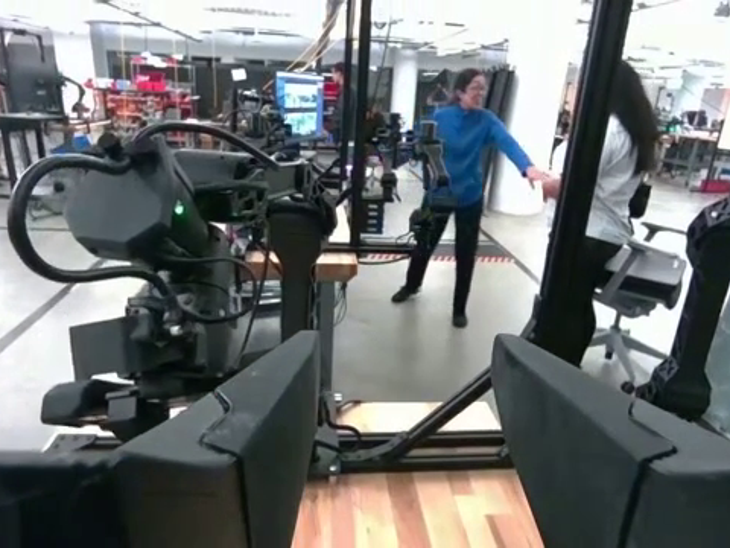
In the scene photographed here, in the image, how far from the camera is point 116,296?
342.7 cm

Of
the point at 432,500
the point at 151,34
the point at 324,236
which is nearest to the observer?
the point at 324,236

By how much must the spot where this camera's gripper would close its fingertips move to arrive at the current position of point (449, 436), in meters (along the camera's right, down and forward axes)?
(0.133, 0.254, 0.721)

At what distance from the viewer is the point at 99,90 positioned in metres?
5.571

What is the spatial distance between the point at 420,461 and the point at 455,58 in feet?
18.073

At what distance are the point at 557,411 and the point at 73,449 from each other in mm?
862

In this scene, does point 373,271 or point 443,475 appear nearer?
point 443,475

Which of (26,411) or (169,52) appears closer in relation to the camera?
(26,411)

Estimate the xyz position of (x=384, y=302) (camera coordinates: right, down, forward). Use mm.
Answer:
(138, 205, 3590)

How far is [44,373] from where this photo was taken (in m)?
2.474

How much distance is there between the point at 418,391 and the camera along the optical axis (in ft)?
8.321

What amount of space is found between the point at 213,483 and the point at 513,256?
16.516 ft

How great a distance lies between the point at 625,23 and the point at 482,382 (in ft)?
1.621

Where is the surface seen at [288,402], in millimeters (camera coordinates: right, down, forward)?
(-12, 20, 77)

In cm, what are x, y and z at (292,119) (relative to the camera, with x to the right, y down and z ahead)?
(-44.3, -94.6, 302.6)

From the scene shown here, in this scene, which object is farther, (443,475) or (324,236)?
(443,475)

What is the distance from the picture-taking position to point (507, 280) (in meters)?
4.169

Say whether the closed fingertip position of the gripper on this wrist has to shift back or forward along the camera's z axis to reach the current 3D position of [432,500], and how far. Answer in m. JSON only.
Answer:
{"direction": "forward", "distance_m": 0.615}

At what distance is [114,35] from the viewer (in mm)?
5350

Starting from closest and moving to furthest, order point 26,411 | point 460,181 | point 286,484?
point 286,484 < point 26,411 < point 460,181

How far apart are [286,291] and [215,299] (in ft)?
0.928

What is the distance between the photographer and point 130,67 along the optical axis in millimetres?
5570

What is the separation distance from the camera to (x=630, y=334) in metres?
3.108

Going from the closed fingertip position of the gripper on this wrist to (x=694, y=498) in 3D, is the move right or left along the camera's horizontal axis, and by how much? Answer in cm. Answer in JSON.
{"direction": "right", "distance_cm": 2.4}

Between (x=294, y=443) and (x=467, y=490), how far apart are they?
2.457ft

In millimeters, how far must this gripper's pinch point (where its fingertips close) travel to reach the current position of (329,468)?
701

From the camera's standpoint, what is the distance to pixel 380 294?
374.3 cm
